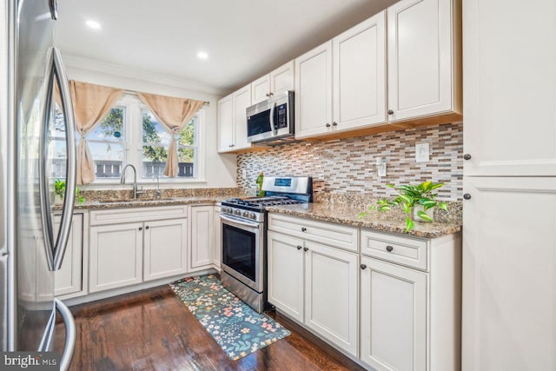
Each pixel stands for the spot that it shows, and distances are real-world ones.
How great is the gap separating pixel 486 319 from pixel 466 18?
1501 mm

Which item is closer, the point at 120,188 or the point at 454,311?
the point at 454,311

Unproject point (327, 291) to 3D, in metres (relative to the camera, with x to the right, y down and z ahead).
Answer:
(0.33, 0.71, 1.88)

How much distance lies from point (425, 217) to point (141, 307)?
2472 millimetres

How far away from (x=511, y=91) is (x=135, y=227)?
3.07 metres

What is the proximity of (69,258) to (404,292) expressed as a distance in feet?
8.95

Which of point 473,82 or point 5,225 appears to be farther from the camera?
point 473,82

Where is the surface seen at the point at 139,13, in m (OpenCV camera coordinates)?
(-1.05, -1.31, 2.12)

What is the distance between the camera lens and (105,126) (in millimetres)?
3223

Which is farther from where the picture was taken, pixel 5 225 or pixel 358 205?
pixel 358 205

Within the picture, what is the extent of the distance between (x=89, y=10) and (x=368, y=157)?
95.6 inches

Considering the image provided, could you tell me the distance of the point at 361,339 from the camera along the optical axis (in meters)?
1.66

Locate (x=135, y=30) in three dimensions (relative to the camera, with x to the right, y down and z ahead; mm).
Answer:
(-1213, -1313, 2373)

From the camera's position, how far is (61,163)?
297cm

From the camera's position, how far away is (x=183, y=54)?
2.82 m

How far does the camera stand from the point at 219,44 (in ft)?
8.61

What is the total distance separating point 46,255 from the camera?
782 millimetres

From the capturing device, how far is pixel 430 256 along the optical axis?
134 cm

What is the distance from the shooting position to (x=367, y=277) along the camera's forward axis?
1621mm

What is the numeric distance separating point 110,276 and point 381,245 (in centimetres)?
254

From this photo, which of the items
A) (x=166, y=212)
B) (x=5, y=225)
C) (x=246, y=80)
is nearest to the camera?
(x=5, y=225)

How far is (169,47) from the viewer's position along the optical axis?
8.76 ft

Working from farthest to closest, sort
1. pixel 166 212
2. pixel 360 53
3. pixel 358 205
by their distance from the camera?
pixel 166 212 → pixel 358 205 → pixel 360 53
